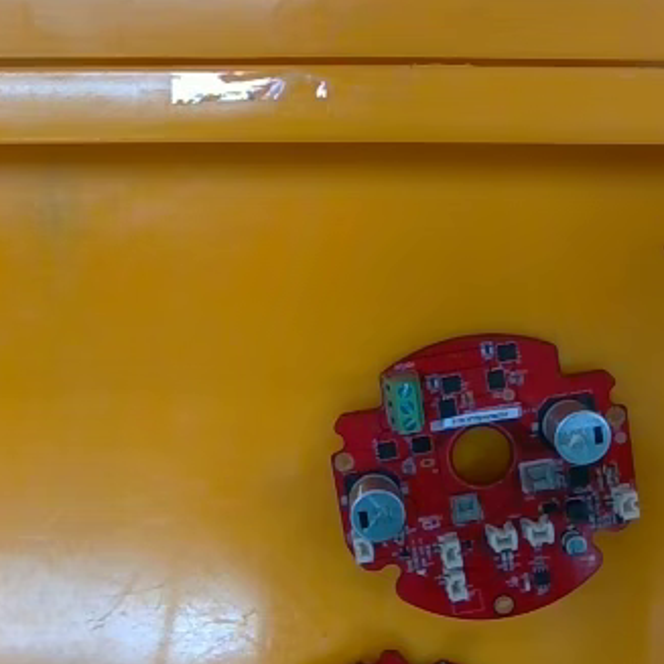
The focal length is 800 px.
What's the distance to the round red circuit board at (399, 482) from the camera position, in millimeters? It's about 246 mm away.
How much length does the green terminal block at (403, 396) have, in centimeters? Roughly 1.8 cm.
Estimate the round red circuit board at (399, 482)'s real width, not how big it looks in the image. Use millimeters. 92 mm, roughly.
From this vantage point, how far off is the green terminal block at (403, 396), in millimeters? That's 238 mm.
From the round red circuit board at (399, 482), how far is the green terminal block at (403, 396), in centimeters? That's roughly 2.8 cm.
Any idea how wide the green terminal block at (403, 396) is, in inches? I'd estimate 0.4 in.
